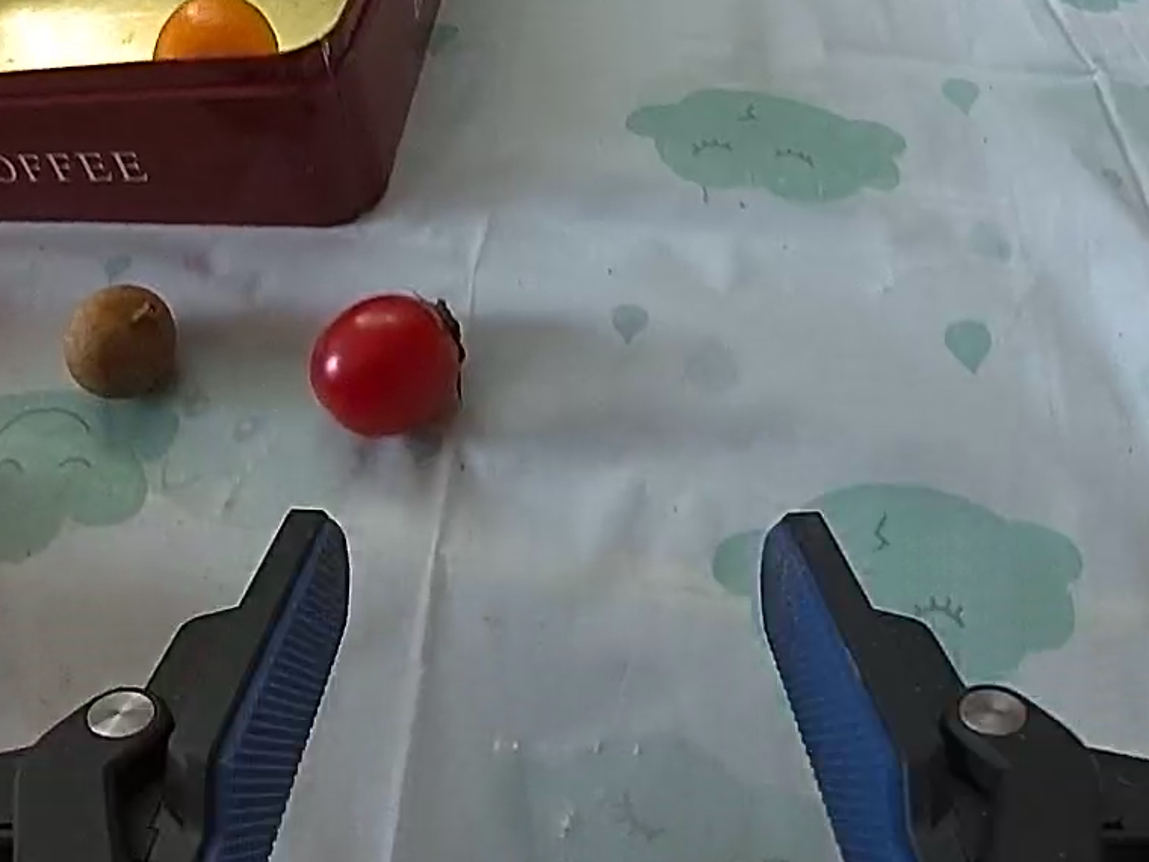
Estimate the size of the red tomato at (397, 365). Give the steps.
Actual size ~ 3.1 cm
Opposite edges: (308, 371), (465, 361)
Size in pixels = sqrt((465 - 308)**2 + (371 - 361)**2) = 157 px
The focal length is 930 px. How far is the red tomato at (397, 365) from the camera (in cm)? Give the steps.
Distance = focal length * actual size / size in pixels = 930 * 3.1 / 157 = 18.4 cm
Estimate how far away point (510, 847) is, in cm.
13.6
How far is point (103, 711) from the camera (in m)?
0.073
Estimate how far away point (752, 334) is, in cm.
20.0
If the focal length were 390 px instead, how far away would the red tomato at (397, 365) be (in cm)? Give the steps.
Distance = focal length * actual size / size in pixels = 390 * 3.1 / 157 = 7.7 cm
